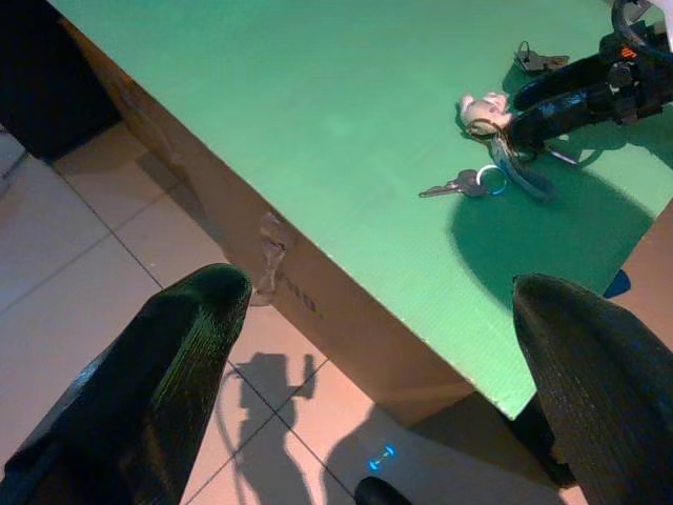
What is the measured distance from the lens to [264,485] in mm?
708

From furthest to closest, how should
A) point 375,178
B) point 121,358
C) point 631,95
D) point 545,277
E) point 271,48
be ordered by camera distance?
1. point 271,48
2. point 375,178
3. point 631,95
4. point 545,277
5. point 121,358

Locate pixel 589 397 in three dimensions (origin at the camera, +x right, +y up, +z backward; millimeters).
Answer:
(43, -24, -73)

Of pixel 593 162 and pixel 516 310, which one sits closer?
pixel 516 310

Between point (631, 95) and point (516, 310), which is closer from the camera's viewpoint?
point (516, 310)

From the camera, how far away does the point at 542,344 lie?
8.9 cm

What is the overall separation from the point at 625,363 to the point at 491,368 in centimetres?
22.2

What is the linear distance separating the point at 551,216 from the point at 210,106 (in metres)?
0.29

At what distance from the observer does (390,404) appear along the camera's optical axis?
0.67 meters

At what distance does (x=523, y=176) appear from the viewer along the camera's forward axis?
0.33 m

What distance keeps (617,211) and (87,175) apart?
967 millimetres

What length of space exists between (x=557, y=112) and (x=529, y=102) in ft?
0.17

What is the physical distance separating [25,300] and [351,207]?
793mm

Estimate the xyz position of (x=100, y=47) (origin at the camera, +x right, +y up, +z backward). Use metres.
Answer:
(-0.215, 0.188, -0.374)

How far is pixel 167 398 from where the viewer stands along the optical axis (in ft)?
0.21

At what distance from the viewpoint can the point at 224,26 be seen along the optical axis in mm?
393

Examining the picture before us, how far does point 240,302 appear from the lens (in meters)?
0.10

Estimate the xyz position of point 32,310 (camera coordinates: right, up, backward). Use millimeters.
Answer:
(-586, -102, -799)

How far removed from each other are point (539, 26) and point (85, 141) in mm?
918

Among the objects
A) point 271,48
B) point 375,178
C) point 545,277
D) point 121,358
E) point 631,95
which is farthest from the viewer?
point 271,48

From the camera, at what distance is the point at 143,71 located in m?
0.36

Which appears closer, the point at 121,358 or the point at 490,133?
the point at 121,358

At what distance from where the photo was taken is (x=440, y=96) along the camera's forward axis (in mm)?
366
